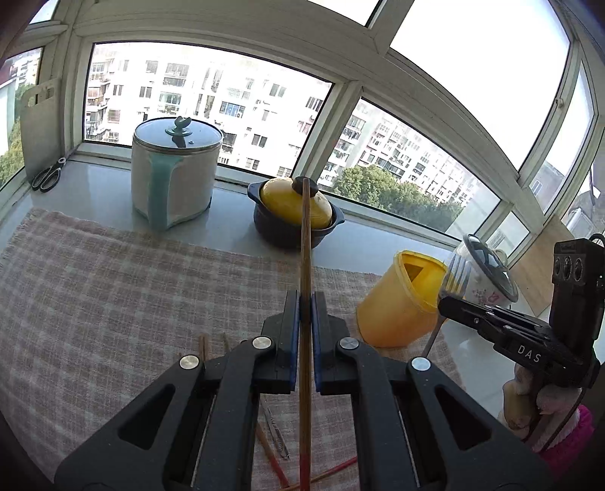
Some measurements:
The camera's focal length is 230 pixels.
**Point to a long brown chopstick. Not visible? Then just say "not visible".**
[305, 246]

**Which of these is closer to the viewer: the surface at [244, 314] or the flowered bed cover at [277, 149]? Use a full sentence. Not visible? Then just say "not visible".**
not visible

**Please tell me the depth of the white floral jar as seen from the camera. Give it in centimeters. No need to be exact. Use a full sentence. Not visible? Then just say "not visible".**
Seen from the camera, the white floral jar lies at a depth of 45cm.

